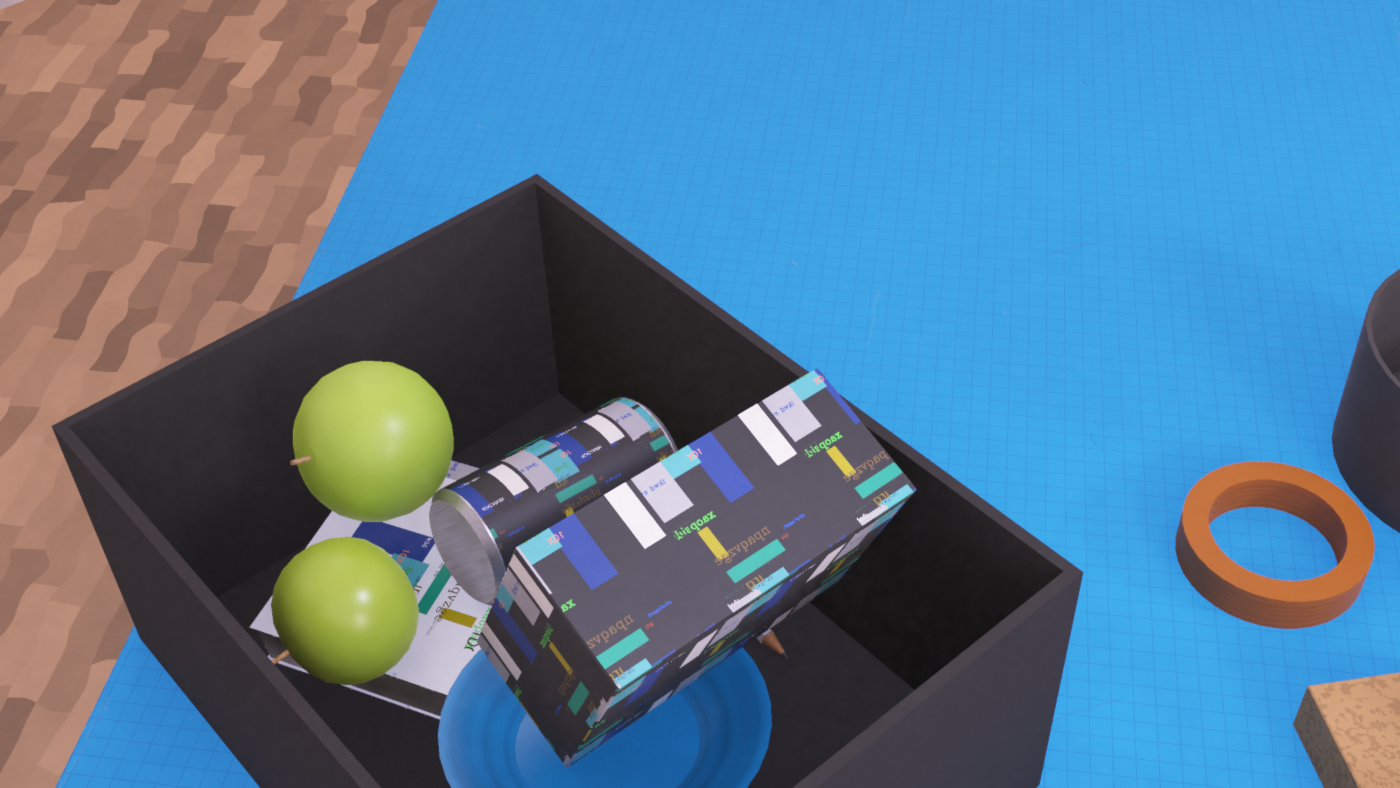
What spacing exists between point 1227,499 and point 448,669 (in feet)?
1.518

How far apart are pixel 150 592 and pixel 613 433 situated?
24.5 centimetres

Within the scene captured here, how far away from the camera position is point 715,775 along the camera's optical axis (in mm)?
768

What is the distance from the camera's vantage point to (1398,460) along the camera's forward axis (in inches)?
37.67

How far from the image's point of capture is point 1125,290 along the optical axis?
1142 millimetres

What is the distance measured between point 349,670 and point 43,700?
1.121 meters

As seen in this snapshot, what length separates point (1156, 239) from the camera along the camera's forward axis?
1.180 metres

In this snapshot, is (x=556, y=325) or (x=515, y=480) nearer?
(x=515, y=480)

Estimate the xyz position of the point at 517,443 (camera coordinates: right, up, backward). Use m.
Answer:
(-0.113, -0.031, -1.049)

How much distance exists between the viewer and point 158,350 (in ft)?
7.117

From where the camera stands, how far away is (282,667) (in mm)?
931

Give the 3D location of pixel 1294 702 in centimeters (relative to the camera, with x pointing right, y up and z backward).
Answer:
(31.6, -16.4, -90.1)

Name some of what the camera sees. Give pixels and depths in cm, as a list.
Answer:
- box [688, 563]: 71.3 cm

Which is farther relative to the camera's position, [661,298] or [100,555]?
[100,555]

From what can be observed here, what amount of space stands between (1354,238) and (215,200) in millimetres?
1675

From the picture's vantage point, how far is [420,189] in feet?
4.076

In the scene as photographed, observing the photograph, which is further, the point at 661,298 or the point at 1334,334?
the point at 1334,334

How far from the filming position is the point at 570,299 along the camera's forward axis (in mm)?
1002
